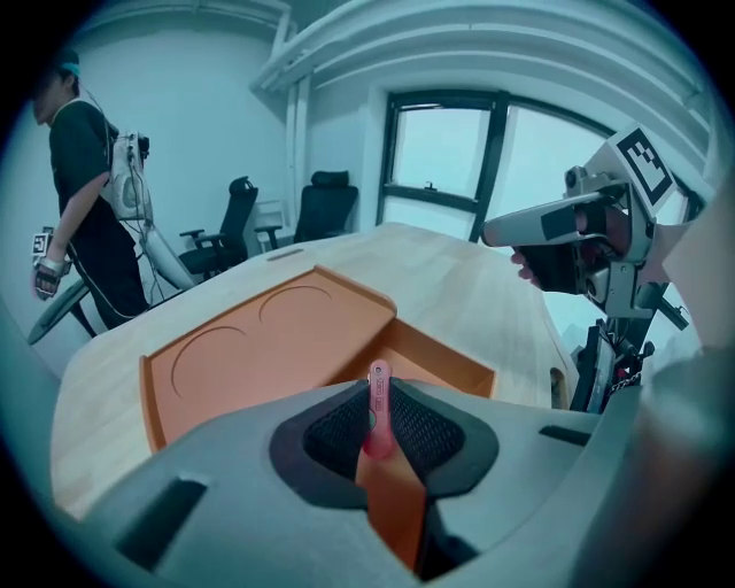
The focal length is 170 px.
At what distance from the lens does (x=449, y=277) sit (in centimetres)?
43.2

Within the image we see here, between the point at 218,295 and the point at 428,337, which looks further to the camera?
the point at 218,295

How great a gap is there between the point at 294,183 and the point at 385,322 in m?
1.818

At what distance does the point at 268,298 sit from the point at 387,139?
1.673 m

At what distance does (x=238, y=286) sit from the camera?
318 millimetres

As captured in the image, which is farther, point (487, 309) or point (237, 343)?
point (487, 309)

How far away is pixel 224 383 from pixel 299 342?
0.228ft

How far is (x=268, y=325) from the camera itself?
15.5 centimetres

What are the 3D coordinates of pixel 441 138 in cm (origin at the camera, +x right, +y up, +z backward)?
(53.9, 120.1, -102.0)

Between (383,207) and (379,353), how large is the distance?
1616 millimetres

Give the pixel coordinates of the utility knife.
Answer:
(376, 388)

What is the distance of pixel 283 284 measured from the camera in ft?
0.692

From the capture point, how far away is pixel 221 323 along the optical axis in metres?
0.146

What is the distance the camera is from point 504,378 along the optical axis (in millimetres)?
197

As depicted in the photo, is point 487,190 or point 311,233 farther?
point 311,233

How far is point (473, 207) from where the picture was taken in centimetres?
109.3

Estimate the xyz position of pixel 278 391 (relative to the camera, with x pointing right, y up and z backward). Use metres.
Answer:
(-0.066, -0.070, -0.106)

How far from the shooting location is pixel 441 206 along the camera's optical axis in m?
1.265
